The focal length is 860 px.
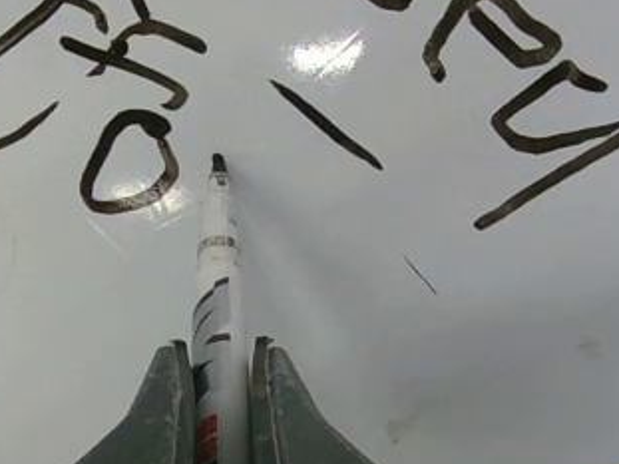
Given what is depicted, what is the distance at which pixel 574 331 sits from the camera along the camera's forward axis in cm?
18.8

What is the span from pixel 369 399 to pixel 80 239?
7.9 centimetres

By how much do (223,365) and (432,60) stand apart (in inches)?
3.08

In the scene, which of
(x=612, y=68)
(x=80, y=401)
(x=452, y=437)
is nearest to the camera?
(x=612, y=68)

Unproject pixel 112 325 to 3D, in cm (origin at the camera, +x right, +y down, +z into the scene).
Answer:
(-5.0, 2.4, 21.4)

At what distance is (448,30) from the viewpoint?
0.548 feet

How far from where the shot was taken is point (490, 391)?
200 millimetres

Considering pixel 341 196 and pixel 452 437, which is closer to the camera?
pixel 341 196

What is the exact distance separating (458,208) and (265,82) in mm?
48

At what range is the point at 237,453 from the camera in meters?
0.100

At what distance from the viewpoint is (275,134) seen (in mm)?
183

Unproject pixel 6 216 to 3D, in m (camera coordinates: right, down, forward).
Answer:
(-0.074, -0.004, 0.206)

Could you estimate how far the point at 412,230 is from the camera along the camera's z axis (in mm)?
186

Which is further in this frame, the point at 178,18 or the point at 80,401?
the point at 80,401

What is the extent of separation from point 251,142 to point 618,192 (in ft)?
0.243

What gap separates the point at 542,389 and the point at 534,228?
4.0cm

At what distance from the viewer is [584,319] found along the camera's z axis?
0.187 meters

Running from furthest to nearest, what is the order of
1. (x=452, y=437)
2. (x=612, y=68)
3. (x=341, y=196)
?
(x=452, y=437)
(x=341, y=196)
(x=612, y=68)

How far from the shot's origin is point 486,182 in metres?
0.178

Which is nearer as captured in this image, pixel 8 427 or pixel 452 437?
pixel 452 437

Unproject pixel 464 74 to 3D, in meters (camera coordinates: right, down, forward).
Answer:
(0.029, -0.030, 0.170)

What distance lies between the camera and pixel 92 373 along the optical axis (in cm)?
22.3
